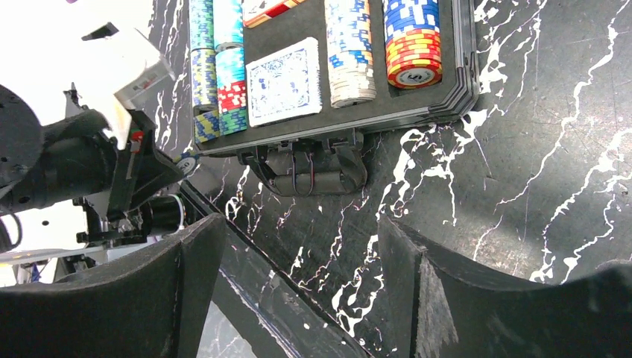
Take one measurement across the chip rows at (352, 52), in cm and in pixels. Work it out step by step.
Actual size ≈ 3.5 cm
Edge pixels: (327, 54), (371, 51)
Size in the image = sqrt((371 - 327)^2 + (54 - 51)^2) = 44 px
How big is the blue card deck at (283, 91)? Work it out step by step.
Actual size ≈ 6.6 cm
Edge pixels: (280, 50), (286, 118)
Size in the image = sqrt((286 - 280)^2 + (118 - 50)^2) = 68 px
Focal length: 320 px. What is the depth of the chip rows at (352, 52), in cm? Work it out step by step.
Depth = focal length * actual size / size in the image = 320 * 3.5 / 44 = 25.5 cm
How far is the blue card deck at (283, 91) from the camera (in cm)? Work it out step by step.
Depth = focal length * actual size / size in the image = 320 * 6.6 / 68 = 31.1 cm
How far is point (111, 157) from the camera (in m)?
0.247
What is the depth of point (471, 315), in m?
0.062
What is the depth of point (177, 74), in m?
0.538
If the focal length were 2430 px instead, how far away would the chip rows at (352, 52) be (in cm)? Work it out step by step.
Depth = focal length * actual size / size in the image = 2430 * 3.5 / 44 = 193.3 cm
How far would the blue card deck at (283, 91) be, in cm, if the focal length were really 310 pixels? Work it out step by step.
Depth = focal length * actual size / size in the image = 310 * 6.6 / 68 = 30.1 cm
